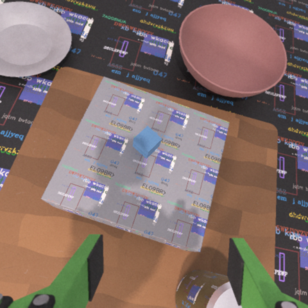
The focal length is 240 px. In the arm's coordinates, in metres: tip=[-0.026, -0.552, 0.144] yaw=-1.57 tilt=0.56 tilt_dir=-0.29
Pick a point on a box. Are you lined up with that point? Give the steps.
Box: at (134, 180)
Going straight down, the gripper lands at: (138, 250)
Offset right in the image ≈ -0.014 m
Offset up in the image ≈ 0.078 m
Image right, in the arm's axes = (cos(yaw), sin(yaw)) = (cos(-1.57), sin(-1.57)) = (0.001, -1.000)
Image up, in the arm's axes = (-sin(yaw), cos(yaw)) = (1.000, 0.001)
Move = offset right · image right + offset up · image up = -0.014 · (0.001, -1.000) + 0.078 · (1.000, 0.001) = (0.078, 0.014) m
Target = tip + move = (-0.026, -0.552) + (0.078, 0.014) = (0.052, -0.538) m
Length of the move = √(0.078² + 0.014²) = 0.079 m
Lined up (within 0.02 m)? 0.079 ≥ 0.02, so no
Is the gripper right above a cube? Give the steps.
Cube: at (147, 142)
Going straight down, the gripper lands at: (138, 250)
Offset right in the image ≈ -0.004 m
Offset up in the image ≈ 0.119 m
Image right, in the arm's axes = (cos(yaw), sin(yaw)) = (cos(-1.57), sin(-1.57)) = (0.001, -1.000)
Image up, in the arm's axes = (-sin(yaw), cos(yaw)) = (1.000, 0.001)
Move = offset right · image right + offset up · image up = -0.004 · (0.001, -1.000) + 0.119 · (1.000, 0.001) = (0.119, 0.004) m
Target = tip + move = (-0.026, -0.552) + (0.119, 0.004) = (0.093, -0.548) m
Length of the move = √(0.119² + 0.004²) = 0.119 m
Lined up (within 0.02 m)? 0.119 ≥ 0.02, so no
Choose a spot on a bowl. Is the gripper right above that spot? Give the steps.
Bowl: at (231, 50)
Going straight down, the gripper lands at: (138, 250)
Offset right in the image ≈ 0.157 m
Offset up in the image ≈ 0.364 m
Image right, in the arm's axes = (cos(yaw), sin(yaw)) = (cos(-1.57), sin(-1.57)) = (0.001, -1.000)
Image up, in the arm's axes = (-sin(yaw), cos(yaw)) = (1.000, 0.001)
Move = offset right · image right + offset up · image up = 0.157 · (0.001, -1.000) + 0.364 · (1.000, 0.001) = (0.364, -0.157) m
Target = tip + move = (-0.026, -0.552) + (0.364, -0.157) = (0.338, -0.709) m
Length of the move = √(0.364² + (-0.157)²) = 0.396 m
Lined up (within 0.02 m)? 0.396 ≥ 0.02, so no
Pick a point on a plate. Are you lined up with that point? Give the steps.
Plate: at (18, 39)
Going straight down, the gripper lands at: (138, 250)
Offset right in the image ≈ -0.219 m
Offset up in the image ≈ 0.317 m
Image right, in the arm's axes = (cos(yaw), sin(yaw)) = (cos(-1.57), sin(-1.57)) = (0.001, -1.000)
Image up, in the arm's axes = (-sin(yaw), cos(yaw)) = (1.000, 0.001)
Move = offset right · image right + offset up · image up = -0.219 · (0.001, -1.000) + 0.317 · (1.000, 0.001) = (0.317, 0.219) m
Target = tip + move = (-0.026, -0.552) + (0.317, 0.219) = (0.291, -0.333) m
Length of the move = √(0.317² + 0.219²) = 0.385 m
Lined up (within 0.02 m)? 0.385 ≥ 0.02, so no
